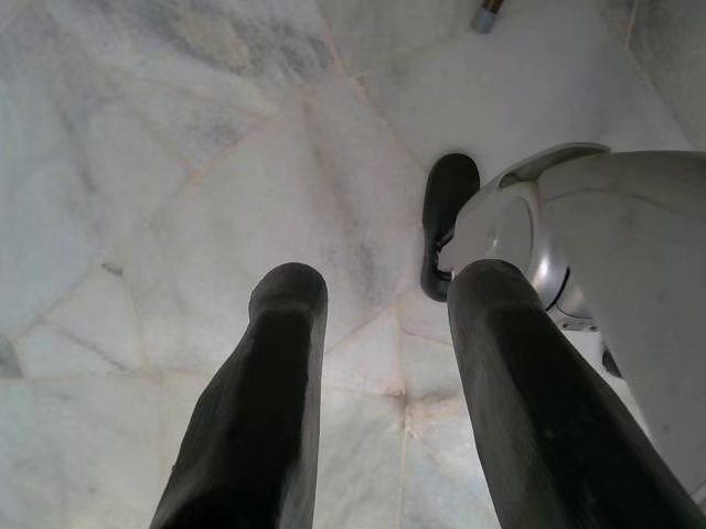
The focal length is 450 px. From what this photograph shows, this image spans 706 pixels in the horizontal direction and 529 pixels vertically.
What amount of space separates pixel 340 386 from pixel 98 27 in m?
0.576

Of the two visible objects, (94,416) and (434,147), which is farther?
(94,416)

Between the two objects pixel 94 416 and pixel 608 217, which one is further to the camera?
pixel 94 416

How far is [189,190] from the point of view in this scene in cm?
60.3

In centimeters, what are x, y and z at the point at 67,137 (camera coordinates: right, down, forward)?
(-39.0, -17.0, 60.2)

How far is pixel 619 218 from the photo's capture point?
16.7 centimetres

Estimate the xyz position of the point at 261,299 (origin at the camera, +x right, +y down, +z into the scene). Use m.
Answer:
(-0.018, 0.007, 0.085)

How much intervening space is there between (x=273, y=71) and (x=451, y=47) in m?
0.229

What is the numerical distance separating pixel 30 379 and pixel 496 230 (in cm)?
71.9

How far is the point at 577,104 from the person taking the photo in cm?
56.9

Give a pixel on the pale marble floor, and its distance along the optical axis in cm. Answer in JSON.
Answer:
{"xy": [167, 164], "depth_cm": 59.9}

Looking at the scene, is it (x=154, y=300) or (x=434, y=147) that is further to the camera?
(x=154, y=300)

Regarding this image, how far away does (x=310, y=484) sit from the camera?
0.233 ft

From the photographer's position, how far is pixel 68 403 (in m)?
0.667

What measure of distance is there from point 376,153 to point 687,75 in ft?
1.318

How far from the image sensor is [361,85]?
571 mm

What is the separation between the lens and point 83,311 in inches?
25.26

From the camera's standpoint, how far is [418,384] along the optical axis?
2.067 feet
